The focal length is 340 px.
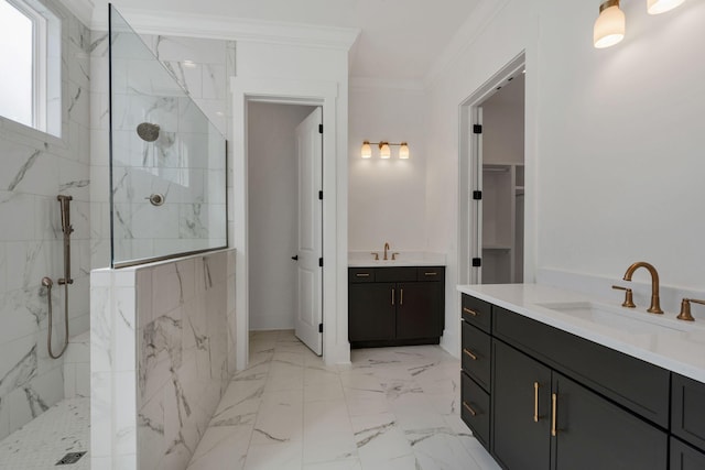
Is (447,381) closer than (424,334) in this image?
Yes

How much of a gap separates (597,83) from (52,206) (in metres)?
3.19

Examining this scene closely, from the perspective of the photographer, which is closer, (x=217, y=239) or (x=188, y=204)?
(x=188, y=204)

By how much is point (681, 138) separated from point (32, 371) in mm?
3371

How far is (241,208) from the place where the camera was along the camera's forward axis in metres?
2.80

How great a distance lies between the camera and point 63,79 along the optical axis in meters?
2.37

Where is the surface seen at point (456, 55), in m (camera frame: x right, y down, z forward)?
(0.91, -1.57, 2.96)

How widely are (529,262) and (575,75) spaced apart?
102cm

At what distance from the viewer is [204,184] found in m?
2.37

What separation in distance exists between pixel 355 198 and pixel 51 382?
9.18 feet

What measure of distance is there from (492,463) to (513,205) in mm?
2751

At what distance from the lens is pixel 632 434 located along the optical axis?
0.90 meters

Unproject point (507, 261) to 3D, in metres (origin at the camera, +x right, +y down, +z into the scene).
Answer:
(1.81, 0.31, 3.95)

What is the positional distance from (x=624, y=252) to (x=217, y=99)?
289 cm

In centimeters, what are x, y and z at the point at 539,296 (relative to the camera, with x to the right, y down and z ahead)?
(86, 28, 156)

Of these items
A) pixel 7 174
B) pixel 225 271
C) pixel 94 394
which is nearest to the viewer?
pixel 94 394

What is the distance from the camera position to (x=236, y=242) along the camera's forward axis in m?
2.79

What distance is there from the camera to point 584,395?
3.48ft

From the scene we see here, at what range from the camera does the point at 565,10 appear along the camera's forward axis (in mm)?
1752

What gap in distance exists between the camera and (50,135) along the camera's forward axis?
222 centimetres

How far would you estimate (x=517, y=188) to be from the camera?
3895mm

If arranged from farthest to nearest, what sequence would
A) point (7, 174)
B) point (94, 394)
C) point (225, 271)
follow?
point (225, 271)
point (7, 174)
point (94, 394)

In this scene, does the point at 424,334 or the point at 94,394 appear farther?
the point at 424,334
